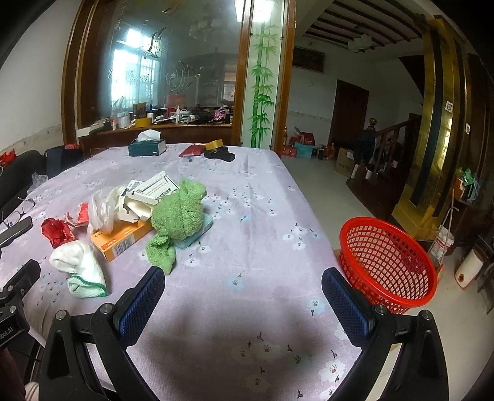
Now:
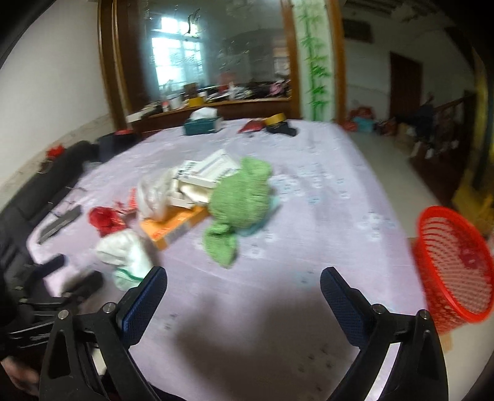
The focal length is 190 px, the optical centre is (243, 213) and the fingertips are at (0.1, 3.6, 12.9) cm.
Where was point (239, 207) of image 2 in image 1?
[177, 221]
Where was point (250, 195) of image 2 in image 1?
[186, 211]
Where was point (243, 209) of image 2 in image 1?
[180, 223]
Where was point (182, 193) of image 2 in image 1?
[128, 208]
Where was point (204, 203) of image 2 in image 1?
[147, 218]
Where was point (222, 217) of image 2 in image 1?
[162, 230]
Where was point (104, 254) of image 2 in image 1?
[59, 262]
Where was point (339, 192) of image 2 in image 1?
[268, 210]
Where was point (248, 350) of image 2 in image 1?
[194, 341]
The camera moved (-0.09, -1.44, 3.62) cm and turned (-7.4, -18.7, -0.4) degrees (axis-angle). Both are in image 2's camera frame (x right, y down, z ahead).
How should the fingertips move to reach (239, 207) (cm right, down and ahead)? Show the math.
Same point in image 1: (177, 221)
Lens distortion: small
With the camera's turn undone = (177, 221) rotated by (7.4, 18.7, 0.4) degrees = (242, 196)
Parallax in y = 196 - 207 = -11 px
Pixels from centre = 196 - 213 = -17 px
Depth = (focal length · move down - pixels from centre · move ahead) / parallax = (190 · (-1.44) - (-17) · 3.62) / (-11) = (-273.6 - (-61.54)) / (-11) = -212.06 / (-11) = 19.3 cm
Right of the camera = (x - centre x) · depth / focal length = (239 - 243) · 19.3 / 190 = -0.4 cm
Down from the camera = (y - centre y) · depth / focal length = (207 - 213) · 19.3 / 190 = -0.6 cm
From the fingertips = (right, down, depth) - fingertips = (-0.4, -0.6, 19.3) - (0.1, 3.6, 12.9) = (-0.5, -4.2, 6.4) cm
Would closing now pinch that exact spot? no
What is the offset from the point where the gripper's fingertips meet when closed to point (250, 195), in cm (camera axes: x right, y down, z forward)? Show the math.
Same point in image 1: (186, 211)
Lens distortion: small
With the camera's turn undone = (186, 211) rotated by (7.4, 18.7, 0.4) degrees = (250, 187)
Parallax in y = 187 - 195 = -8 px, too small to triangulate
Depth ≈ 20.8 cm
Right of the camera = (x - centre x) · depth / focal length = (250 - 243) · 20.8 / 190 = 0.8 cm
Down from the camera = (y - centre y) · depth / focal length = (195 - 213) · 20.8 / 190 = -2.0 cm
From the fingertips = (right, down, depth) - fingertips = (0.8, -2.0, 20.8) - (0.1, 3.6, 12.9) = (0.7, -5.6, 7.9) cm
Would closing now pinch that exact spot? no
